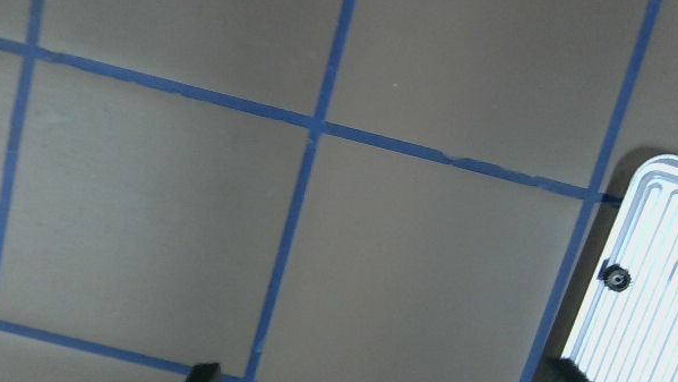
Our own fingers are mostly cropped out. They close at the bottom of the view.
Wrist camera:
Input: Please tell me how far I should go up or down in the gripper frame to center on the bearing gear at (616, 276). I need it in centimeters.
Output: For the arm to point straight at the bearing gear at (616, 276), its up/down shift in the tool frame is 5.3 cm down.
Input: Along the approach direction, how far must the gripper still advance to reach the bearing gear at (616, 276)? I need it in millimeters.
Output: The approach-axis offset between the TCP and the bearing gear at (616, 276) is 283 mm.
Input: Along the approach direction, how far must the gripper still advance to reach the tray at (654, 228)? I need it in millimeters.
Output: The approach-axis offset between the TCP and the tray at (654, 228) is 289 mm.
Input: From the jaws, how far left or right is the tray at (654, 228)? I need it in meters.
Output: In the left-right direction, the tray at (654, 228) is displaced from the claw by 0.256 m right.
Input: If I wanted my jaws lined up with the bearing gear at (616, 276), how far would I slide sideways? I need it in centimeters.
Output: For the fingers to line up with the bearing gear at (616, 276), the hand should shift 22.2 cm right.
